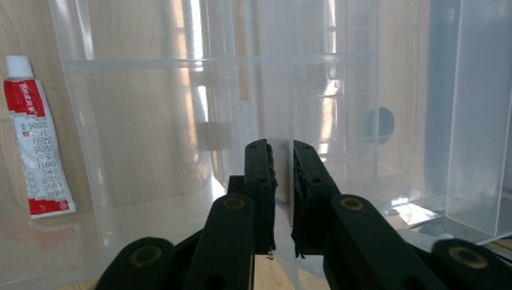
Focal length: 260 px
Find the distance between the red-and-white tube and the camera. Round it. Say it as you would aloud. -> Nineteen centimetres
Give an estimate of the overall length of the red-and-white tube. Round it. Say it as you would aloud. -> Twelve centimetres
